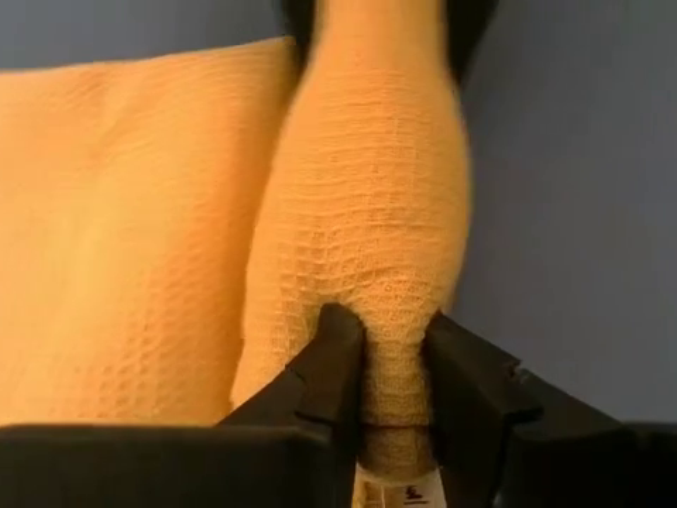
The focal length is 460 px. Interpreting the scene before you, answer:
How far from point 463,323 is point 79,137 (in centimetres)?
13.9

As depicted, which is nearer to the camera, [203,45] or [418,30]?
[418,30]

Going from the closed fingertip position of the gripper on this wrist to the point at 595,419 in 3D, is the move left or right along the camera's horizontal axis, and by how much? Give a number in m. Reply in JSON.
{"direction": "right", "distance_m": 0.021}

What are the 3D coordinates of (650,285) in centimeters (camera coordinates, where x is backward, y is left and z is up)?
(-13.6, -9.5, -1.0)

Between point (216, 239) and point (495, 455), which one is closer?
point (495, 455)

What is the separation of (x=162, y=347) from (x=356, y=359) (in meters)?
0.063

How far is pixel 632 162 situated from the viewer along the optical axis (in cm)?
14.5

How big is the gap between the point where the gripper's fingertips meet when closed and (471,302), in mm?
42

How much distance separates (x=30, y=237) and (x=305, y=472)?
147 millimetres

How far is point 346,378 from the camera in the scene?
7.1cm

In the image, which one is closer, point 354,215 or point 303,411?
point 303,411

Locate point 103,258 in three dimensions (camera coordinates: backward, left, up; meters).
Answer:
(-0.132, 0.067, -0.001)

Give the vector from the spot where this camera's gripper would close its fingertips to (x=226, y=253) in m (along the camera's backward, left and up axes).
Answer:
(-0.021, 0.043, 0.021)

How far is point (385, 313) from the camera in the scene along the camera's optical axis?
0.090 m

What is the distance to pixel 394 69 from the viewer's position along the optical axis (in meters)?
0.109

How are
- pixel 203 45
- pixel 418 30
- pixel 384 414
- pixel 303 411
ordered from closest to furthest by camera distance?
pixel 303 411 → pixel 384 414 → pixel 418 30 → pixel 203 45

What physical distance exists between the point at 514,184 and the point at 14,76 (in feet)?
0.582

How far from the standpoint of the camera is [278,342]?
0.327 feet

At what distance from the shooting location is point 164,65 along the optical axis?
15.4cm

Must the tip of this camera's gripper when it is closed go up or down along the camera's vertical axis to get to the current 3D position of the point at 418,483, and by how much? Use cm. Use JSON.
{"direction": "down", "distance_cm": 2.4}

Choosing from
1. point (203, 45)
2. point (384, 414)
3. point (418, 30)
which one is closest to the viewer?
point (384, 414)

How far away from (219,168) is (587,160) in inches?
4.57

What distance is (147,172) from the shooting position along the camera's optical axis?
140 mm

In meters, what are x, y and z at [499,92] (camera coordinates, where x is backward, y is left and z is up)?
(-0.153, -0.055, 0.054)

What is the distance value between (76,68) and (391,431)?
0.161m

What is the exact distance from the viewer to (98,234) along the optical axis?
0.446ft

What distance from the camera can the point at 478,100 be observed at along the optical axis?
6.04 inches
